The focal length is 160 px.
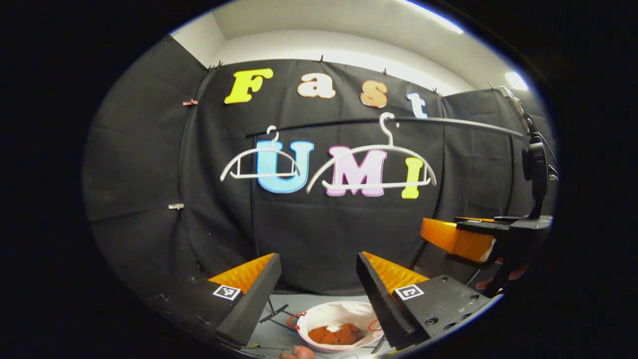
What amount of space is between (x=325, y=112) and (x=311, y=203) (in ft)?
1.97

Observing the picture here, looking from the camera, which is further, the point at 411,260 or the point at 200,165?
the point at 411,260

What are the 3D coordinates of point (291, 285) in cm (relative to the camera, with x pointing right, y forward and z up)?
(-19.3, 93.0, -84.9)

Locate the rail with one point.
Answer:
(448, 121)

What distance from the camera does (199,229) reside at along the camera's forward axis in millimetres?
768

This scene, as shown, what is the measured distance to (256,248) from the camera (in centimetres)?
64.1

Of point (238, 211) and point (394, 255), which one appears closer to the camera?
point (238, 211)

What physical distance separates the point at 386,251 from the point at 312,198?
0.68 meters

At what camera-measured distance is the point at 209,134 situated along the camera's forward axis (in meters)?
0.73

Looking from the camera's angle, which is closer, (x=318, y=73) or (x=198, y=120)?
(x=198, y=120)

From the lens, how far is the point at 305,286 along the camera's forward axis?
933mm

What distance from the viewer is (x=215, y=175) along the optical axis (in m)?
0.77

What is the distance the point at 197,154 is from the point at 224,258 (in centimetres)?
79.3

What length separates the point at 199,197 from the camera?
2.458 ft

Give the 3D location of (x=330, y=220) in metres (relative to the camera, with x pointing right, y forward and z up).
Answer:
(0.070, 0.869, -0.235)

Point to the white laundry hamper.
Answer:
[319, 319]

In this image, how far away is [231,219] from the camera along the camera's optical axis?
83.8cm

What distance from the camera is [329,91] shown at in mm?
846

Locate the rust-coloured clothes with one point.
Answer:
(335, 335)

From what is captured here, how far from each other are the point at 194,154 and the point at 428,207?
1.63m
